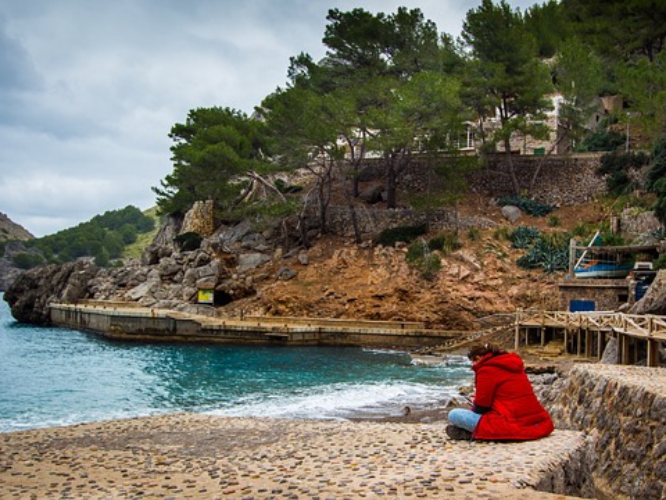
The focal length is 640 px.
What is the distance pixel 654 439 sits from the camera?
794 centimetres

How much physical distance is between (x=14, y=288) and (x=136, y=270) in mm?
14063

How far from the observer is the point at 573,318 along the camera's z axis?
94.0ft

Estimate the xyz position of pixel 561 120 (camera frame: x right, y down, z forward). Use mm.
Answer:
(17639, -10027, 49081)

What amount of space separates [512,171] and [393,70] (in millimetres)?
13147

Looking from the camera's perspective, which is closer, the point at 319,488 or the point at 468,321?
the point at 319,488

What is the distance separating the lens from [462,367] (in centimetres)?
2834

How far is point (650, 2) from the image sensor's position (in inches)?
1873

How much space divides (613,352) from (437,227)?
2306 cm

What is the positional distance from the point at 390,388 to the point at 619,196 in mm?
27825

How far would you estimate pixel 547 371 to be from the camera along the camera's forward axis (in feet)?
75.4

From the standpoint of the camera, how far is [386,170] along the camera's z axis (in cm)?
5202

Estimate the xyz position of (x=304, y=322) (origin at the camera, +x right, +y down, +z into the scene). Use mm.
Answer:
(-1707, 4382, 38663)

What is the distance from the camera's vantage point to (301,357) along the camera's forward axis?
105 ft

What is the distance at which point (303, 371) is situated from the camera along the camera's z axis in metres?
27.3

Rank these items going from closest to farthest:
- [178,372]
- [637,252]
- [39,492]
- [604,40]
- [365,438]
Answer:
[39,492], [365,438], [178,372], [637,252], [604,40]

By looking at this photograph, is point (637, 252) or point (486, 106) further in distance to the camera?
point (486, 106)

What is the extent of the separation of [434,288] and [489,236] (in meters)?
5.83

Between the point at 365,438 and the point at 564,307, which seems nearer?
the point at 365,438

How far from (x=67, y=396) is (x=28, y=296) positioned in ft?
126

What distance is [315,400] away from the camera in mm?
19728

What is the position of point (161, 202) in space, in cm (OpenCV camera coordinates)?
(-1561, -436, 5900)

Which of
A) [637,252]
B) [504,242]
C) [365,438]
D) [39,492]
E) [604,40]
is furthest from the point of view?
[604,40]
